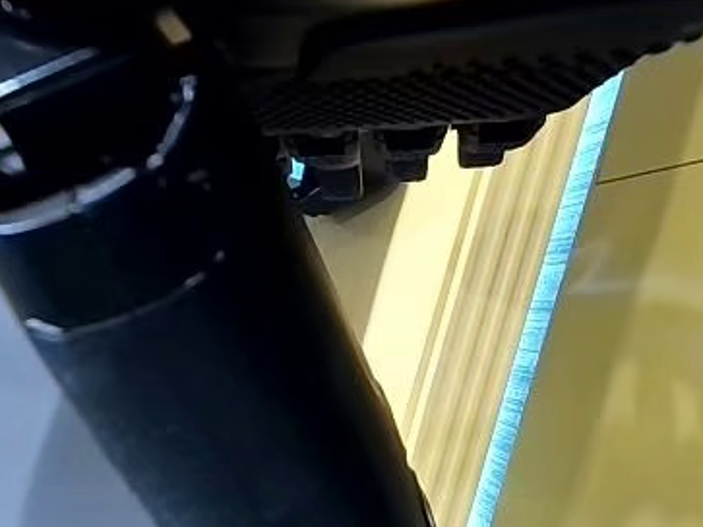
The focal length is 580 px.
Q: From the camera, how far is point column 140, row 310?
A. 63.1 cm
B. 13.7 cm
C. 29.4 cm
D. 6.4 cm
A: D.
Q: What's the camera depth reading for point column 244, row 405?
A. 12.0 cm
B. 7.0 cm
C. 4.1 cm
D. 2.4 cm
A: B.
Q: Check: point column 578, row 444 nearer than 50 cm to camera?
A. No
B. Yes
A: A.
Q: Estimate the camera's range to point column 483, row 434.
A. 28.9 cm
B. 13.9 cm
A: A.
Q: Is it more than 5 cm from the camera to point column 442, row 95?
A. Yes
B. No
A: A.
